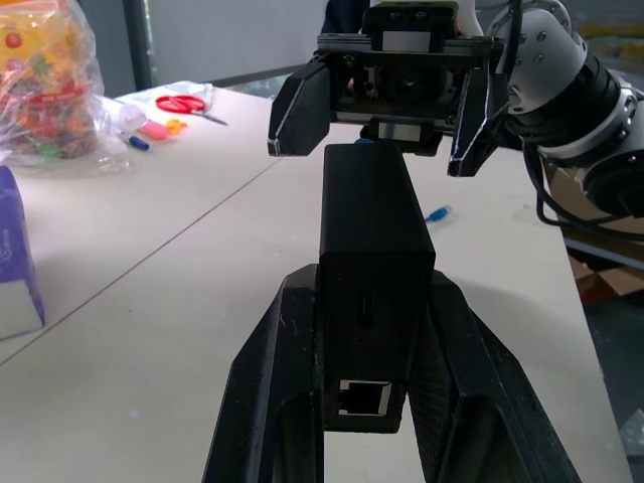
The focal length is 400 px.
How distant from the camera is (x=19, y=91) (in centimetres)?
39.5

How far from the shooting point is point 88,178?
444 mm

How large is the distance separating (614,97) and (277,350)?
279 mm

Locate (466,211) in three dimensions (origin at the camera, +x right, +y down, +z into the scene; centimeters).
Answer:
(17.5, -4.1, 47.7)

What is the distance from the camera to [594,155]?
0.257 m

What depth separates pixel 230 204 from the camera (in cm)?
44.1

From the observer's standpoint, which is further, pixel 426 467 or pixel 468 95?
pixel 468 95

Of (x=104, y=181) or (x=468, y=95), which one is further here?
(x=104, y=181)

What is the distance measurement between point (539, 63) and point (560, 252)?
0.266 m

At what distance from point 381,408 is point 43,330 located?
0.903ft

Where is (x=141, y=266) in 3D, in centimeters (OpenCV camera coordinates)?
(-15.6, 1.8, 33.9)

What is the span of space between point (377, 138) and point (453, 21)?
0.175 feet

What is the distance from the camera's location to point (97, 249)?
13.70 inches

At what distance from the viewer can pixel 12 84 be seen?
0.390 m

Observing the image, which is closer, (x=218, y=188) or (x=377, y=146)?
(x=377, y=146)

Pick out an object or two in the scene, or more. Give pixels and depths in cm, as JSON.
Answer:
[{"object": "small black box", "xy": [372, 262], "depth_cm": 7.2}]

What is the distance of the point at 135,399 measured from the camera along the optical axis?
236mm

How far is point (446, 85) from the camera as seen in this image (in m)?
0.155
